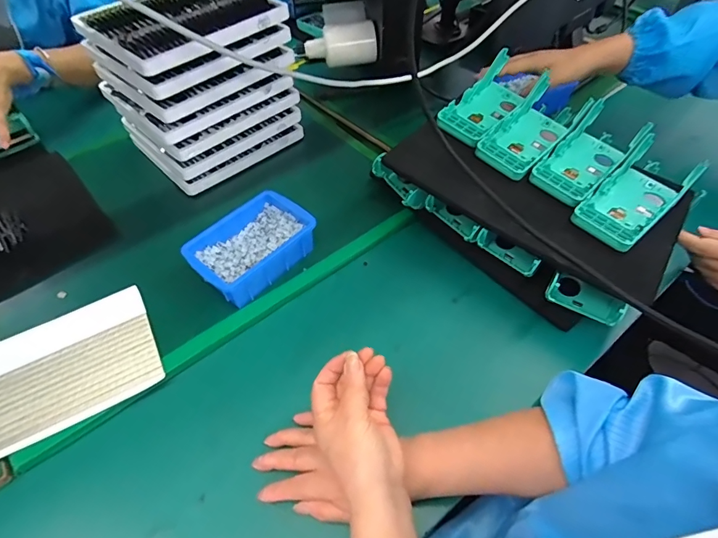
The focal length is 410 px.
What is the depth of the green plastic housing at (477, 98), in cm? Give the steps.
Endpoints: (437, 125), (508, 54)
True size ≈ 14.4 cm
Size in the image = √((508 - 437)² + (125 - 54)²) = 100 px
Distance from the camera = focal length × true size / size in the image = 410 × 14.4 / 100 = 59.0 cm
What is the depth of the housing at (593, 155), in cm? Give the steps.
Endpoints: (648, 123), (569, 206)
True size ≈ 15.3 cm
Size in the image = √((648 - 569)² + (206 - 123)²) = 115 px
Distance from the camera = focal length × true size / size in the image = 410 × 15.3 / 115 = 54.5 cm
